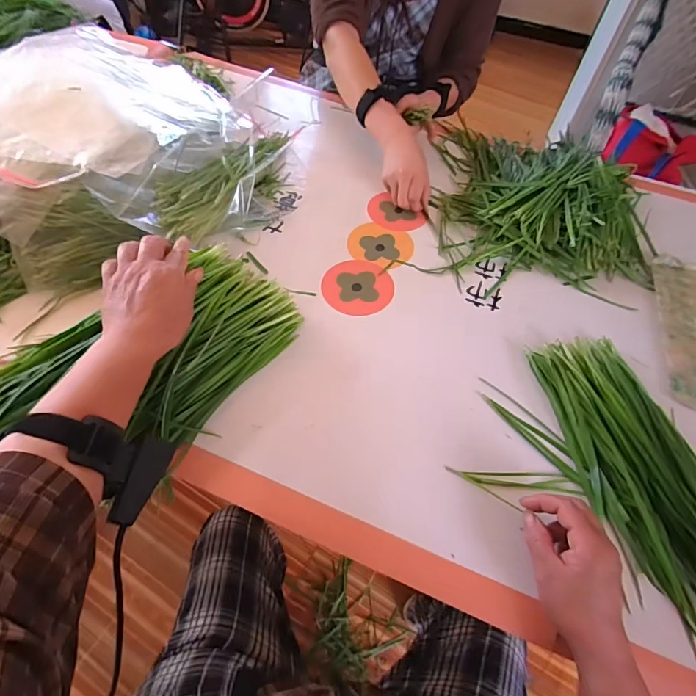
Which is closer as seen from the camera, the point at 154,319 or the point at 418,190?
the point at 154,319

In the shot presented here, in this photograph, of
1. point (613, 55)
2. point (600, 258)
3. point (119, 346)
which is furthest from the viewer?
point (613, 55)

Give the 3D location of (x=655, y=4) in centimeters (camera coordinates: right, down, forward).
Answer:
(93.2, -103.9, 129.3)

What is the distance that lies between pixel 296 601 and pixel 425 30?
48.33 inches

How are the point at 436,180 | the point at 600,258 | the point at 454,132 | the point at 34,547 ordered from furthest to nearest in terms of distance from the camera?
the point at 454,132 → the point at 436,180 → the point at 600,258 → the point at 34,547

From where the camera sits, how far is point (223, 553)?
58.2cm

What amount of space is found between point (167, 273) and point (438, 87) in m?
0.707

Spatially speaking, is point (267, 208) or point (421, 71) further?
point (421, 71)

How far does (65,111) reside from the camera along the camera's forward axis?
51.5 centimetres

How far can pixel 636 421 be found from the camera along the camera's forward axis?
0.455 m

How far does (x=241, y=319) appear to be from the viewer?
462 millimetres

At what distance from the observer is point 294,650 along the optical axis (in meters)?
0.529

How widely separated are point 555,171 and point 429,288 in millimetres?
299

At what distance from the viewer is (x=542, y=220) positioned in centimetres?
59.5

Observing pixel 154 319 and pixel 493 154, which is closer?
pixel 154 319

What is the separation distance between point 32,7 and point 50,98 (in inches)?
21.72

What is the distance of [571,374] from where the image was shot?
0.490m

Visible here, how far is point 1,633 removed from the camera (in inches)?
8.15

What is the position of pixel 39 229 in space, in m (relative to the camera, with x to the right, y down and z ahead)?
(-0.359, -0.138, 0.497)

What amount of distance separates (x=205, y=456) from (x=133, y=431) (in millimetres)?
71

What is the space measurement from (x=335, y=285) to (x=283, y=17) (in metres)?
2.409

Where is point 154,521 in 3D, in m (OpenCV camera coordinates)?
(-0.450, 0.404, 0.994)

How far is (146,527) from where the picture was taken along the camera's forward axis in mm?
986
